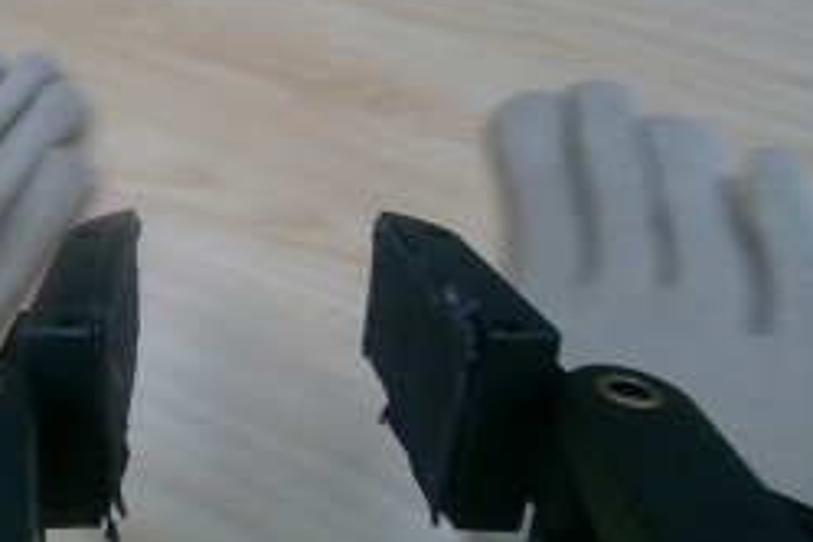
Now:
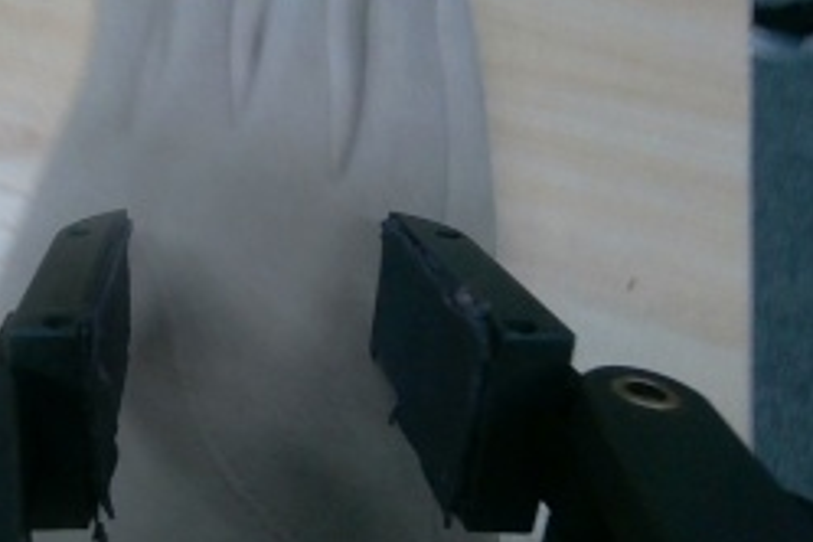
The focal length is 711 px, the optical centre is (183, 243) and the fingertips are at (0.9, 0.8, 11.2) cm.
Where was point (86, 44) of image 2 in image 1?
[496, 206]
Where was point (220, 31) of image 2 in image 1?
[620, 211]
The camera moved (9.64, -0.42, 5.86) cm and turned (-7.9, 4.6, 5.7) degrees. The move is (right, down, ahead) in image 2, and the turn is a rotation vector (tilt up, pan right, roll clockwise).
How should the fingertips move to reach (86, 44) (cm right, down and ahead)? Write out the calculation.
Match in image 1: (496, 206)
Lens distortion: small
Corrected for the turn = (496, 206) rotated by (7.9, -4.6, -5.7) degrees = (425, 81)
Parallax in x = 425 - 86 = 339 px
Pixels from centre = 425 - 183 = 242 px
Depth = (focal length * move right - pixels from centre * move ahead) / parallax = (711 * 9.64 - 242 * 5.86) / 339 = (6854.04 - 1418.12) / 339 = 5435.92 / 339 = 16.0 cm
Right of the camera = (x - centre x) * depth / focal length = (86 - 183) * 16.0 / 711 = -2.2 cm
Down from the camera = (y - centre y) * depth / focal length = (44 - 243) * 16.0 / 711 = -4.5 cm
Offset = (right, down, depth) - fingertips = (-2.2, -4.5, 16.0) - (0.9, 0.8, 11.2) = (-3.1, -5.3, 4.8) cm
Between the fingers? no
